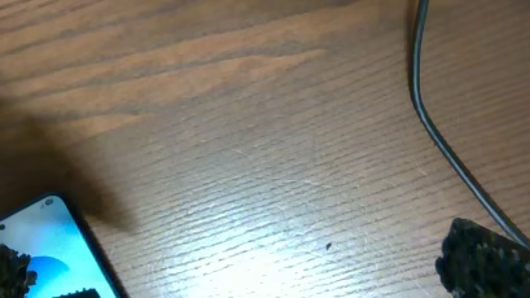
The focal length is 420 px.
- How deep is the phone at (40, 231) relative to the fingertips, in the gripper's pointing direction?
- 11.3 cm.
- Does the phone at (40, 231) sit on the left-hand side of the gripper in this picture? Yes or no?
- Yes.
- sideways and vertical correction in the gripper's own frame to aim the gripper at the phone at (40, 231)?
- 9.8 cm left; 8.2 cm down.
